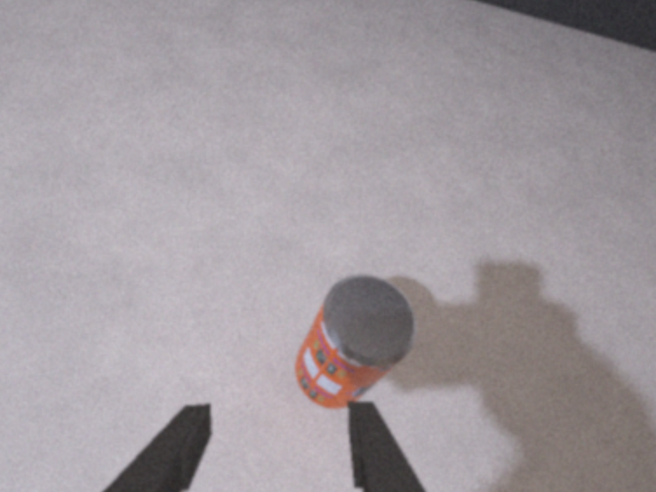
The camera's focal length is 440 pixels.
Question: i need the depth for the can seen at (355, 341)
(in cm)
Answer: 28.7 cm

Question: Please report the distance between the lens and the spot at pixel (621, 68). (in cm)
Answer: 83.3 cm

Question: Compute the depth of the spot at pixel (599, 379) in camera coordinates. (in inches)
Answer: 18.0 in

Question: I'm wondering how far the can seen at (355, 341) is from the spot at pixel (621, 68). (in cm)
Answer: 86.4 cm

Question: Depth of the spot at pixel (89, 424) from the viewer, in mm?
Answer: 336 mm

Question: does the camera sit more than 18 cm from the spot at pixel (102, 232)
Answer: yes

